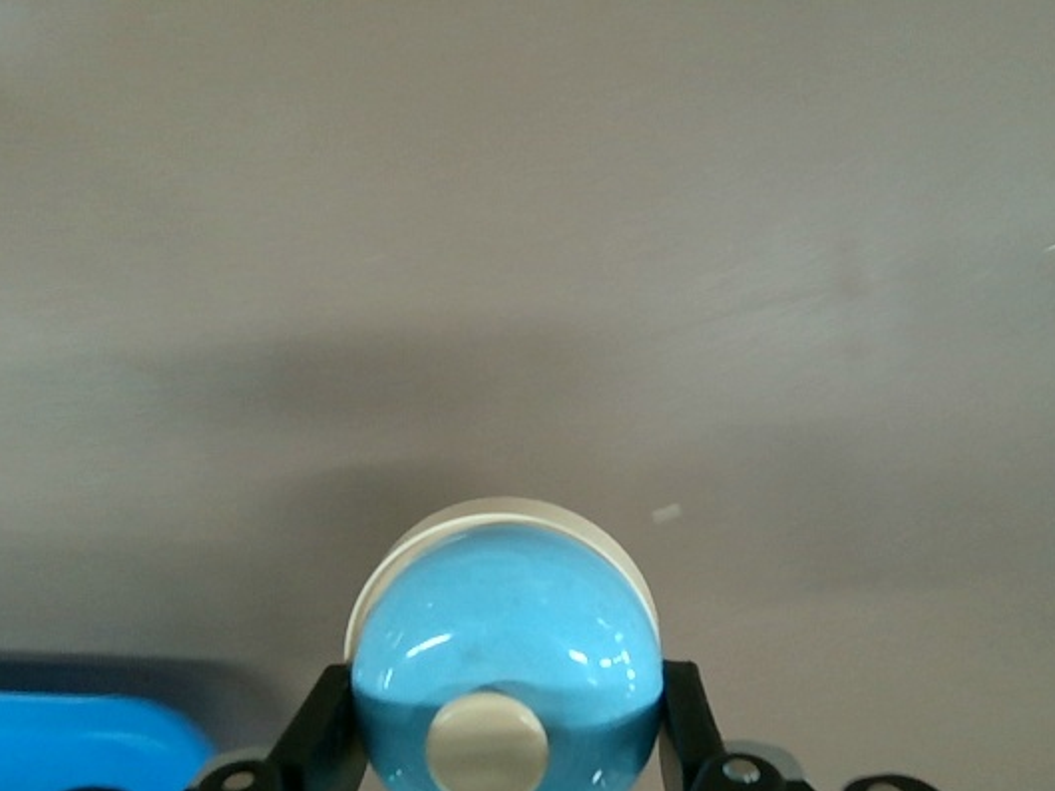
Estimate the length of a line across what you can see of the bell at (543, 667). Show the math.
Real size ~ 5.4 cm
Edges: (356, 697), (659, 650)
Apparent size = sqrt((659 - 356)**2 + (697 - 650)**2) = 307 px
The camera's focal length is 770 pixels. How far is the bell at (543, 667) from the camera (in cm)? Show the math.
Depth = focal length * real size / apparent size = 770 * 5.4 / 307 = 13.5 cm
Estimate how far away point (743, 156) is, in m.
0.266
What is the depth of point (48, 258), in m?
0.273
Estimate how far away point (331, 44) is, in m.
0.264
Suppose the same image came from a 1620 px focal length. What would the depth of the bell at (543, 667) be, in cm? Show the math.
Depth = focal length * real size / apparent size = 1620 * 5.4 / 307 = 28.5 cm
